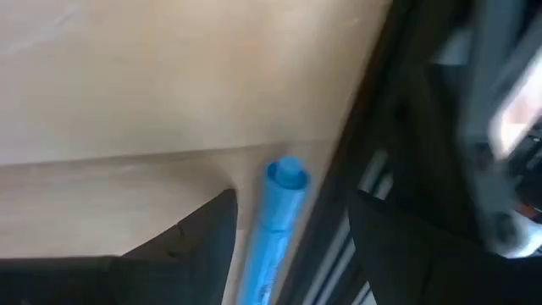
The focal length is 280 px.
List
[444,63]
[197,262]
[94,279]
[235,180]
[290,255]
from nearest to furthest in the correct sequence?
[94,279] < [197,262] < [444,63] < [235,180] < [290,255]

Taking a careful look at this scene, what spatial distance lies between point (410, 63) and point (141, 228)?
0.112m

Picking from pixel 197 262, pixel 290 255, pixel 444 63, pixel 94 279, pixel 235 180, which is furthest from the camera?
pixel 290 255

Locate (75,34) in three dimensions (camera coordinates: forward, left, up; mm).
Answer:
(62, 44, 28)

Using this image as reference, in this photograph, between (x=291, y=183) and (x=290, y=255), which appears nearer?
(x=291, y=183)

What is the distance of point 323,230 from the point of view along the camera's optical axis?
14.2 centimetres

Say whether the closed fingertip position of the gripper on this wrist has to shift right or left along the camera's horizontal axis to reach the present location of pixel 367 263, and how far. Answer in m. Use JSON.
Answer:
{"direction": "right", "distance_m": 0.022}

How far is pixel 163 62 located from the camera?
0.073 m

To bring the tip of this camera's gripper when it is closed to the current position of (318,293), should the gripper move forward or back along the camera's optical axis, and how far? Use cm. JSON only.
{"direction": "forward", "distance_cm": 6.3}

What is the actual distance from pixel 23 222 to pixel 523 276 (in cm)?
12.0

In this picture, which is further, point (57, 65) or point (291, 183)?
point (291, 183)

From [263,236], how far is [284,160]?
0.126 ft

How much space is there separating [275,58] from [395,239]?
0.209 ft

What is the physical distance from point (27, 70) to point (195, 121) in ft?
0.136

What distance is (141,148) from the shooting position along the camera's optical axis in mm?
85

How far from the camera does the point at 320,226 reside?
5.64 inches

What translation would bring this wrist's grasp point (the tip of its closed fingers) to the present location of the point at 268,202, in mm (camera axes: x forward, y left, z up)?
(-1, 11, 0)

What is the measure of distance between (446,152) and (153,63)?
0.087 meters

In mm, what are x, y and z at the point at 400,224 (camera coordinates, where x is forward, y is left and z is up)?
(75, -36, -19)

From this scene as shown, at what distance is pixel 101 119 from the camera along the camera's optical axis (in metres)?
0.075

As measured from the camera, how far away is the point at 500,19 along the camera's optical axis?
7.5 cm

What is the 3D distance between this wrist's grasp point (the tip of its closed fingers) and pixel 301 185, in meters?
0.010

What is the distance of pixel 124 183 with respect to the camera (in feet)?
0.293

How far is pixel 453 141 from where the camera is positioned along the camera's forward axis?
80 mm

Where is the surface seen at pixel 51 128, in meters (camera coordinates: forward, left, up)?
(0.071, 0.057, 0.007)

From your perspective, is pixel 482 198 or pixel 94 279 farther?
pixel 482 198

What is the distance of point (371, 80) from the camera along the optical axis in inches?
4.08
